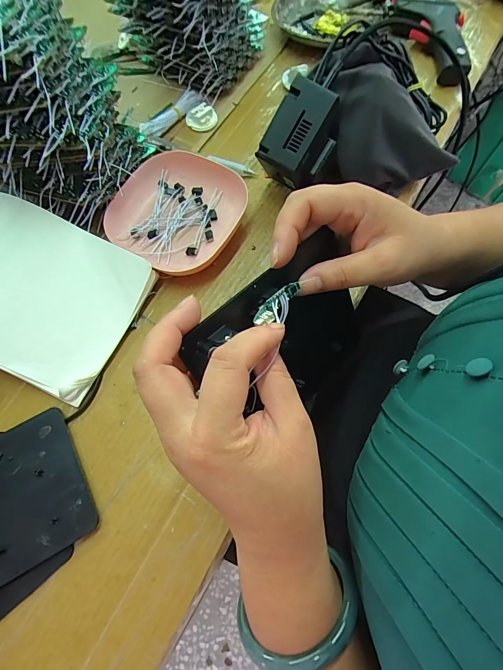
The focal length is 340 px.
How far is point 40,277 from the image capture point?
12.57 inches

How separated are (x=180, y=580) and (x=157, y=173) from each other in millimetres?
399

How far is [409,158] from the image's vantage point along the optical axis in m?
0.356

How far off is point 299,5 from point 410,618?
72.1 cm

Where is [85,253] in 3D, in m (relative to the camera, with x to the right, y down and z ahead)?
(-0.162, -0.080, 0.328)

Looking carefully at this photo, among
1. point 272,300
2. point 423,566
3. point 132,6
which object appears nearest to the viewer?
point 423,566

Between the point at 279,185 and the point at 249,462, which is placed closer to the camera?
the point at 249,462

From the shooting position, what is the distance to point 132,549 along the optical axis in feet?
0.875

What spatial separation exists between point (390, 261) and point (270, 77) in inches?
16.08

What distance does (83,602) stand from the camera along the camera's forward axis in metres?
0.255

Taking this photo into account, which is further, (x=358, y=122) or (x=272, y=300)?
(x=358, y=122)

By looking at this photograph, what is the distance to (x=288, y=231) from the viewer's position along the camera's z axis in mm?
203

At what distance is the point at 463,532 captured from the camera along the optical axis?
0.142 metres

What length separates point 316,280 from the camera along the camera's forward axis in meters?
0.223

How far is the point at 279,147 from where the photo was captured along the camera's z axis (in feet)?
1.050

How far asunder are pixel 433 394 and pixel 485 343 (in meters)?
0.040

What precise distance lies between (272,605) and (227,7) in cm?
57.0

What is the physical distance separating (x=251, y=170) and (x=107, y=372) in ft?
0.922

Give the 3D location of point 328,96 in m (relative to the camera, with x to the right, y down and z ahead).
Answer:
(0.070, -0.215, 0.304)

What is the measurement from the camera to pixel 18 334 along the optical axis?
308mm

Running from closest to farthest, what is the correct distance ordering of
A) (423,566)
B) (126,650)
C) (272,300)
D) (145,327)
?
(423,566), (272,300), (126,650), (145,327)

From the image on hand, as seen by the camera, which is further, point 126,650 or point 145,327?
point 145,327

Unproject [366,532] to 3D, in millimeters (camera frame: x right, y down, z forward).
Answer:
(59, 102, 174)
